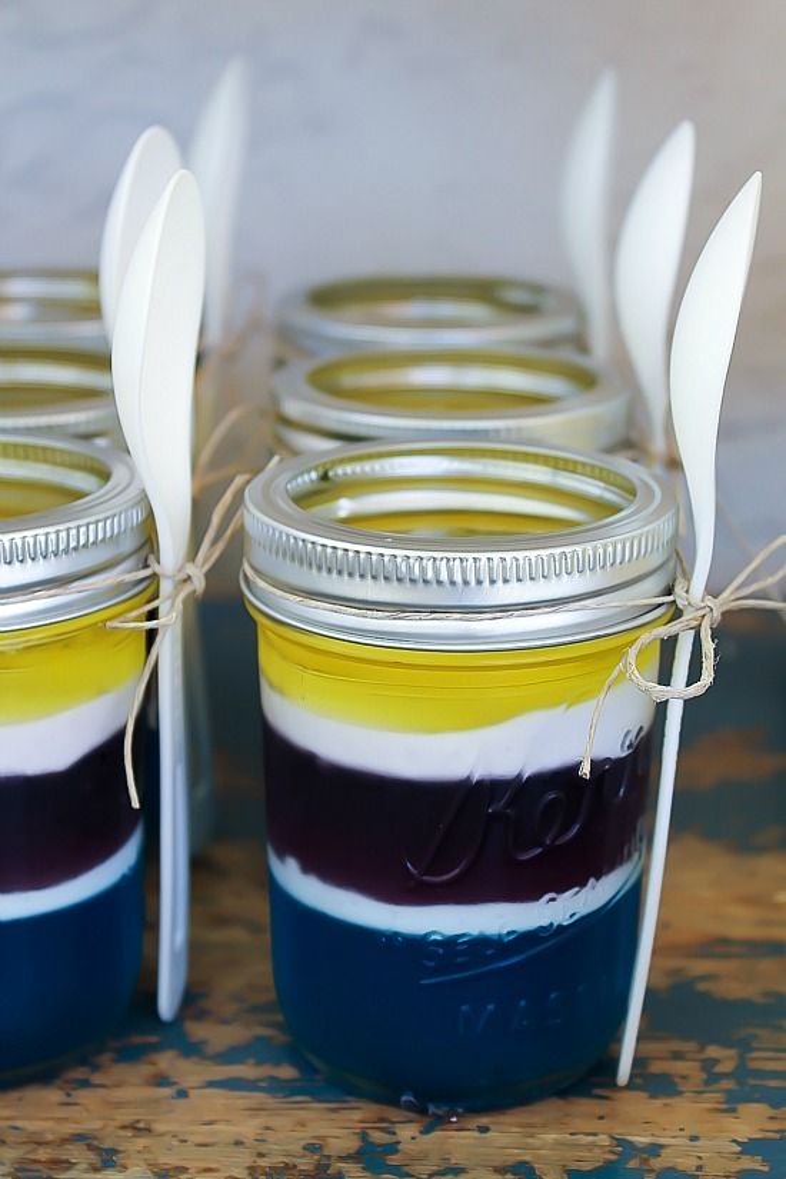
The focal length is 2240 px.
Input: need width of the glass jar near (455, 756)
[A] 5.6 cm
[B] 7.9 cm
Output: B
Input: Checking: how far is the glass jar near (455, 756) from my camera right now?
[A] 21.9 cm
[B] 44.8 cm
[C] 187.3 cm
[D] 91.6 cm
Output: B
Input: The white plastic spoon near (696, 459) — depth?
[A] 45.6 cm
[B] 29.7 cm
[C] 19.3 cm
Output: A
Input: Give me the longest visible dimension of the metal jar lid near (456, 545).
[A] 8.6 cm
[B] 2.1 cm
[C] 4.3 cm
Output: A
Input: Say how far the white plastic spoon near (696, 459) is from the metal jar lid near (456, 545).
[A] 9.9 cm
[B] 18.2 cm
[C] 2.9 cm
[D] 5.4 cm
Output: D
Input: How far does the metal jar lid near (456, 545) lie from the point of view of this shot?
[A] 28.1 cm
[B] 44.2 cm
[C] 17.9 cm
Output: B
